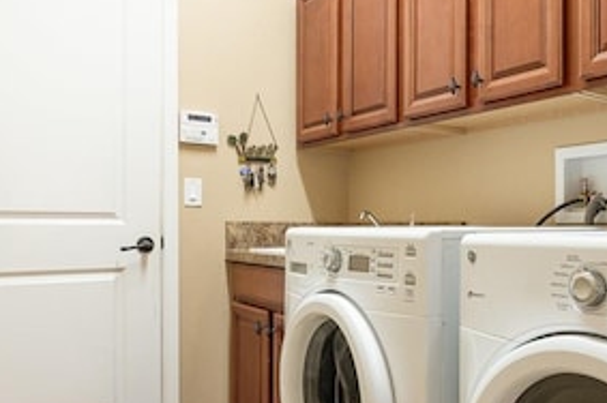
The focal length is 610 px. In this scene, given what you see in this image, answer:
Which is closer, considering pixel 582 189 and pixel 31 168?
pixel 582 189

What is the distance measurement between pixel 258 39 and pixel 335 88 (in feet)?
1.58

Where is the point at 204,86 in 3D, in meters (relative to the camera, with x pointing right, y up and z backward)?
(-0.38, 0.47, -2.68)

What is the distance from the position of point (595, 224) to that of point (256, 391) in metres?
1.39

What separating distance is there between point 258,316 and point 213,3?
1.32 metres

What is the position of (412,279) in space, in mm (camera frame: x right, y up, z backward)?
(229, -161, -1226)

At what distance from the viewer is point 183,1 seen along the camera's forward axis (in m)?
2.67

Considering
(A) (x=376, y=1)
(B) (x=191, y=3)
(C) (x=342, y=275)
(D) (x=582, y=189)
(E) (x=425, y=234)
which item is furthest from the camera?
(B) (x=191, y=3)

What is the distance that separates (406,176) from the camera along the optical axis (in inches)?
103

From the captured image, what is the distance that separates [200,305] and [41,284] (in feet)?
1.87

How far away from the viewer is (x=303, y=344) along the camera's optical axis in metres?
1.60

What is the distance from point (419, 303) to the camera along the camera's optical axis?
1210mm

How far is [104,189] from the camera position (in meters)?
2.47

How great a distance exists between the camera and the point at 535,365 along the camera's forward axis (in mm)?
894

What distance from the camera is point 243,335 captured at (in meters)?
2.52

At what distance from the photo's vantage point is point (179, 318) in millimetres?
2570

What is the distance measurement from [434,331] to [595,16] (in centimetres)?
89

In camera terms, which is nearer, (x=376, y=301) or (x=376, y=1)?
(x=376, y=301)

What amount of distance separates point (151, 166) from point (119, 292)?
0.50m

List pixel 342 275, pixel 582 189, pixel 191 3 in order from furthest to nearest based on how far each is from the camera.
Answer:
pixel 191 3 > pixel 582 189 > pixel 342 275

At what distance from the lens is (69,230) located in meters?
2.40

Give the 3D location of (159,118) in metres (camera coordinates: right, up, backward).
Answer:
(-0.53, 0.31, -2.57)

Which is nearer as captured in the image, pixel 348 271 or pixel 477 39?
pixel 348 271
